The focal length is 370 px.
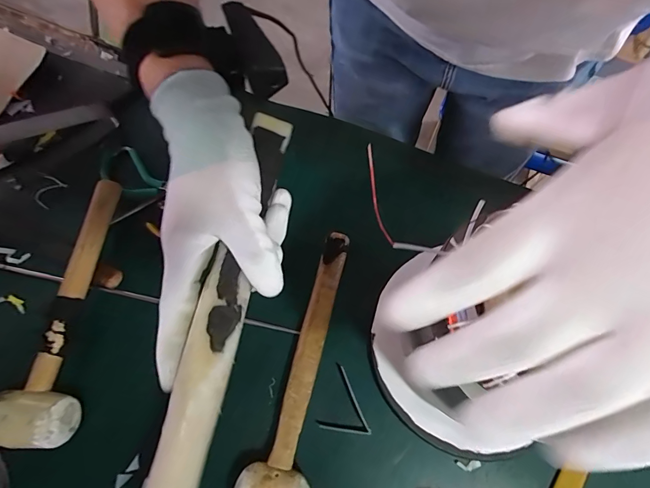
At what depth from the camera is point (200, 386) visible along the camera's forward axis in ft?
0.698

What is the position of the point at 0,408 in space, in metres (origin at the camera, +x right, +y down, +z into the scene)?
(-0.272, 0.137, 0.325)

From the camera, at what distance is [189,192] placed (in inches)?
9.07

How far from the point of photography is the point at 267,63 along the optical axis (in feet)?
0.858

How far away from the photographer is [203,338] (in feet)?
0.722

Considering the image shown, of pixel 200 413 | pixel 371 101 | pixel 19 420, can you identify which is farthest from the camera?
pixel 371 101

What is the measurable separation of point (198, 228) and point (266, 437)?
22.1 centimetres

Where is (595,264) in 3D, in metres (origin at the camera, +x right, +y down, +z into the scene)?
(0.081, 0.006, 0.108)

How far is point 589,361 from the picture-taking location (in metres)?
0.110

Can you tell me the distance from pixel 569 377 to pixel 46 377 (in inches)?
16.29

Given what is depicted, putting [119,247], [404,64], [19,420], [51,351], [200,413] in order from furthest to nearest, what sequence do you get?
1. [404,64]
2. [119,247]
3. [51,351]
4. [19,420]
5. [200,413]

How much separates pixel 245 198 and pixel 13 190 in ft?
1.363

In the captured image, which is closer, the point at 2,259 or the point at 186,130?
the point at 186,130

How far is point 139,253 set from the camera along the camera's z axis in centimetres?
42.2

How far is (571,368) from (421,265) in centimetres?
28.3

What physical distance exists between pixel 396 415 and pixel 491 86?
0.420m

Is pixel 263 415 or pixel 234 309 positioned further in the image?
pixel 263 415

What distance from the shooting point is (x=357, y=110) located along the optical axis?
58.0 centimetres

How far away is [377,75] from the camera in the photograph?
0.521 metres

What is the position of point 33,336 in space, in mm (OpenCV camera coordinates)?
(-312, 98, 413)

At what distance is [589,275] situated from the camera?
0.108 meters

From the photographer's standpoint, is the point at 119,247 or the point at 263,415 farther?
the point at 119,247

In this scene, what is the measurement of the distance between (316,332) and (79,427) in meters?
0.231
